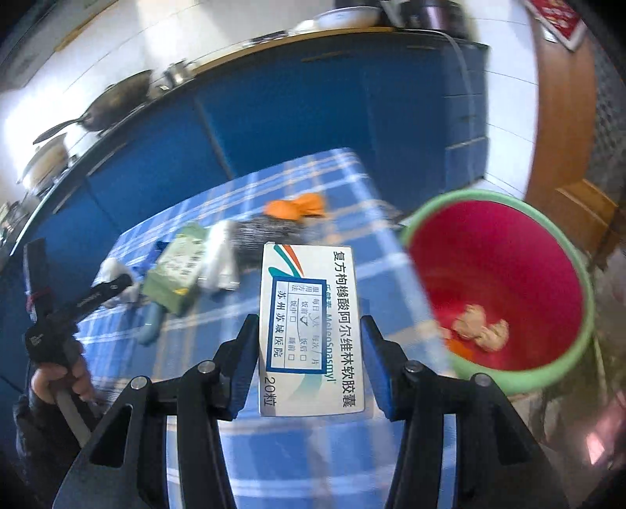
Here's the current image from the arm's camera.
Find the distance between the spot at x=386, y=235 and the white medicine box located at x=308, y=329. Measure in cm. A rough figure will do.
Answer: 14 cm
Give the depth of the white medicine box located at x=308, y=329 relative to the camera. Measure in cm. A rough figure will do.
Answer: 11 cm
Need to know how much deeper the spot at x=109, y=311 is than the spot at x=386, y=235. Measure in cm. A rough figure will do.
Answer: 5 cm
